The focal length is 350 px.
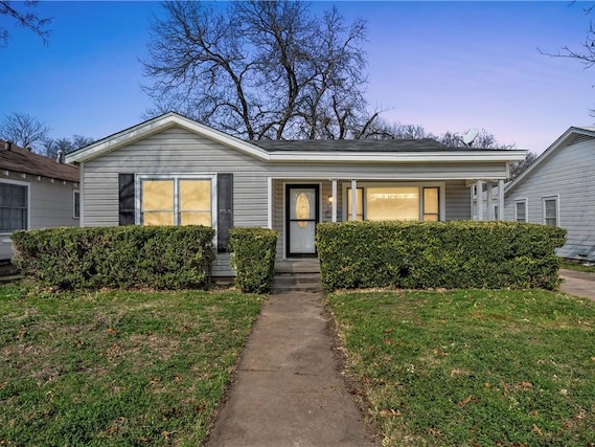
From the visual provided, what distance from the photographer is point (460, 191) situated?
9.91m

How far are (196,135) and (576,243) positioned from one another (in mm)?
13216

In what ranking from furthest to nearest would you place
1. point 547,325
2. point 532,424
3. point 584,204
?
point 584,204 → point 547,325 → point 532,424

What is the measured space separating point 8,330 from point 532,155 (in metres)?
47.8

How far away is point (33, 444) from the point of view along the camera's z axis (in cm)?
217

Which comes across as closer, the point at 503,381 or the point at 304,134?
the point at 503,381

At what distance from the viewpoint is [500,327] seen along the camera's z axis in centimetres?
443

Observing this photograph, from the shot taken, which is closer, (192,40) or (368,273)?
(368,273)

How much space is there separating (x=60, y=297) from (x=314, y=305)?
4528 mm

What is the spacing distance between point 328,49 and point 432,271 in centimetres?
2100

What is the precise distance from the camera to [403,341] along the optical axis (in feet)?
12.8

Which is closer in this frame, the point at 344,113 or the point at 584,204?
the point at 584,204

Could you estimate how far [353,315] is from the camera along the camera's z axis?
16.7 ft

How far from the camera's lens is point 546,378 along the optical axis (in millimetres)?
3007

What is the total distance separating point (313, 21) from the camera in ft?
76.1

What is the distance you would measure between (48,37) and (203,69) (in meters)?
16.2

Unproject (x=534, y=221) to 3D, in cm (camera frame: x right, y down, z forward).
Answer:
(976, -9, 1418)

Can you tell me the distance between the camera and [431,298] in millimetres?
5995

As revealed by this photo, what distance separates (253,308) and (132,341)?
6.56 feet

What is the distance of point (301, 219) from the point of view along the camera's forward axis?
9.84 meters

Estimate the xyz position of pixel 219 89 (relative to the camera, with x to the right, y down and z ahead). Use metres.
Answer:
(-5.32, -9.09, 23.62)

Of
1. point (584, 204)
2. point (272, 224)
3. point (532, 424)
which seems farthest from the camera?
point (584, 204)

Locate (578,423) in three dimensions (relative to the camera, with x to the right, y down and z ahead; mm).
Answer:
(1933, 1372, 2366)
